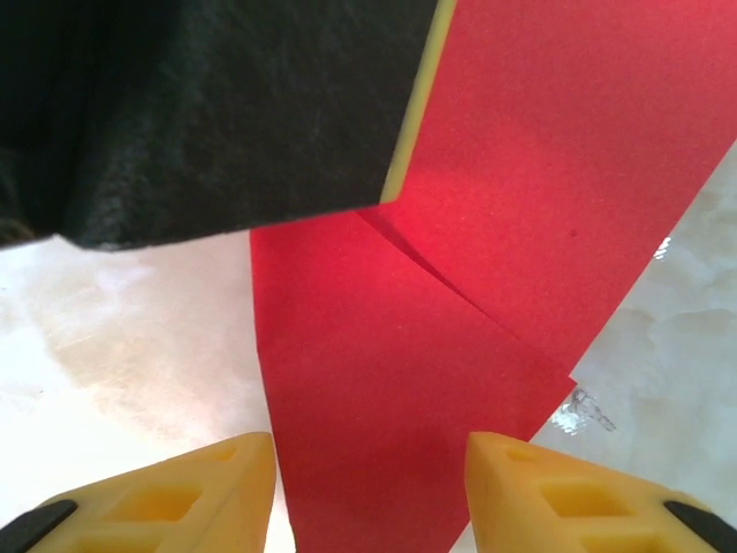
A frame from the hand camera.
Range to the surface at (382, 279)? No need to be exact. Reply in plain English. 5 inches, roughly.
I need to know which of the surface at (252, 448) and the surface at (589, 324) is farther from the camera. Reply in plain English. The surface at (589, 324) is the more distant one.
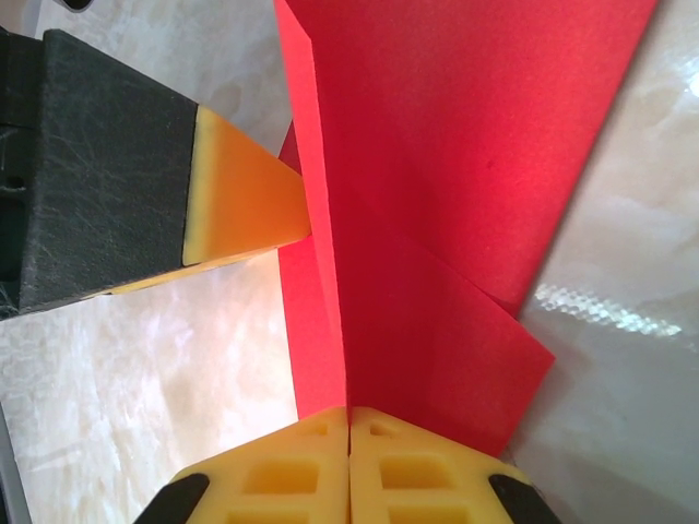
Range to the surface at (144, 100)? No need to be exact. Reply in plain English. 3 inches, roughly.
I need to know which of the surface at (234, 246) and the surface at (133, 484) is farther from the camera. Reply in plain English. The surface at (133, 484) is the more distant one.
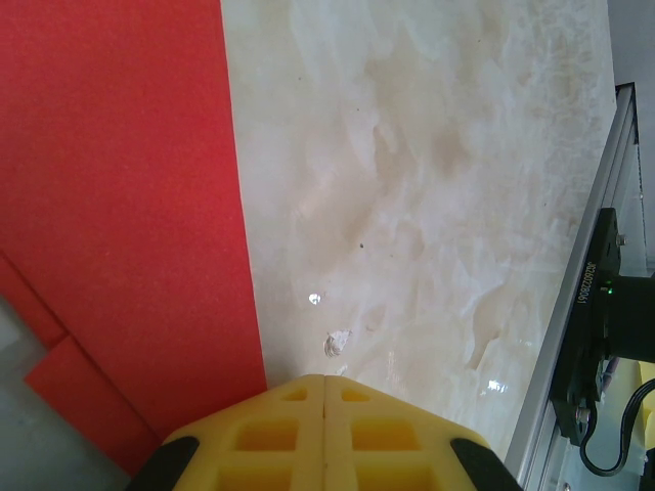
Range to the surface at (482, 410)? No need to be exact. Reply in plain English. 7 inches, roughly.
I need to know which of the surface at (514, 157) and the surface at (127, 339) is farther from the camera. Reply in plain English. The surface at (514, 157) is the more distant one.
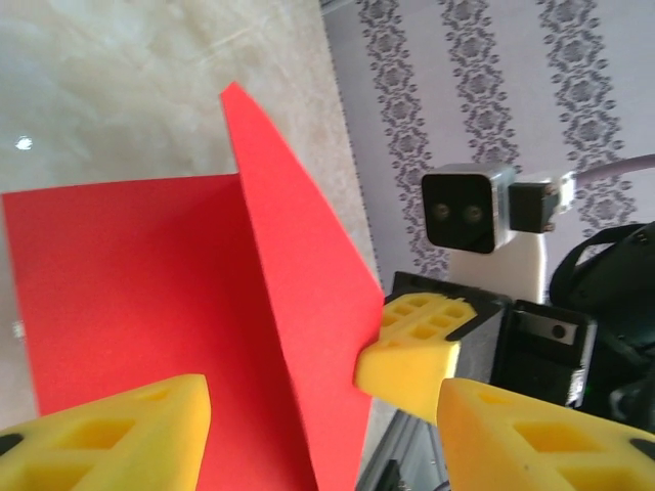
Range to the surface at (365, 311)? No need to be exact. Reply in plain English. 6 inches, roughly.
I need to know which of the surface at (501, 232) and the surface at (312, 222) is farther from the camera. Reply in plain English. The surface at (501, 232) is the more distant one.
